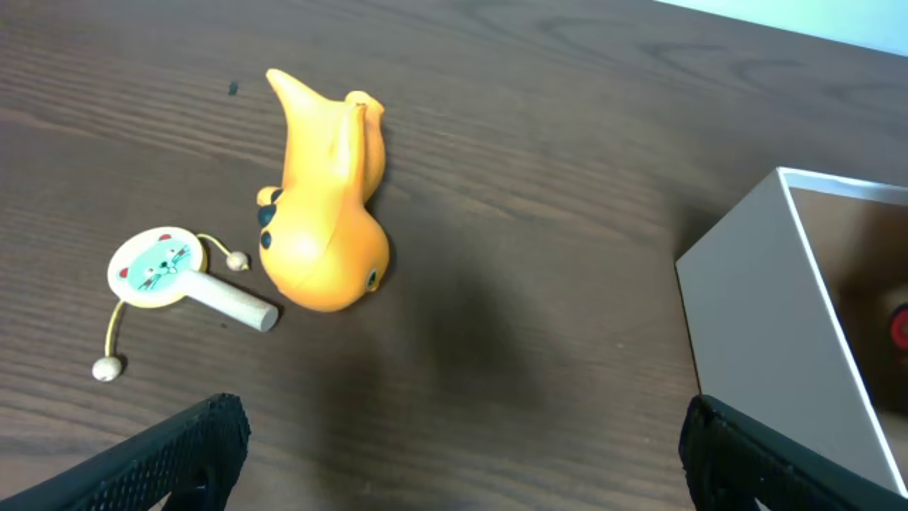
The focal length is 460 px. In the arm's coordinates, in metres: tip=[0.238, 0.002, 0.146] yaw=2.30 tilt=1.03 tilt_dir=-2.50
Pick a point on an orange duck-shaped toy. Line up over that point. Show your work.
Orange duck-shaped toy: pixel (322, 250)
Spot straight below the gripper: (404, 494)
Error right in the image ≈ -0.050 m
Error up in the image ≈ 0.098 m
Image right, in the arm's axes = (cos(yaw), sin(yaw)) = (cos(2.30), sin(2.30)) = (-0.666, 0.746)
Image up, in the arm's axes = (-sin(yaw), cos(yaw)) = (-0.746, -0.666)
Move = error right * image right + error up * image up = -0.050 * (-0.666, 0.746) + 0.098 * (-0.746, -0.666) = (-0.040, -0.103) m
Target = tip + move = (0.238, 0.002) + (-0.040, -0.103) = (0.198, -0.101) m
Length of the move = sqrt((-0.040)^2 + (-0.103)^2) = 0.110 m
Lined up already (within 0.02 m)? 0.110 >= 0.02, so no
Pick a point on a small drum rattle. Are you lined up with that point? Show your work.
Small drum rattle: pixel (159, 263)
Spot straight below the gripper: (404, 494)
Error right in the image ≈ -0.149 m
Error up in the image ≈ 0.113 m
Image right, in the arm's axes = (cos(yaw), sin(yaw)) = (cos(2.30), sin(2.30)) = (-0.666, 0.746)
Image up, in the arm's axes = (-sin(yaw), cos(yaw)) = (-0.746, -0.666)
Move = error right * image right + error up * image up = -0.149 * (-0.666, 0.746) + 0.113 * (-0.746, -0.666) = (0.015, -0.186) m
Target = tip + move = (0.238, 0.002) + (0.015, -0.186) = (0.253, -0.184) m
Length of the move = sqrt(0.015^2 + (-0.186)^2) = 0.187 m
Lined up (within 0.02 m)? 0.187 >= 0.02, so no
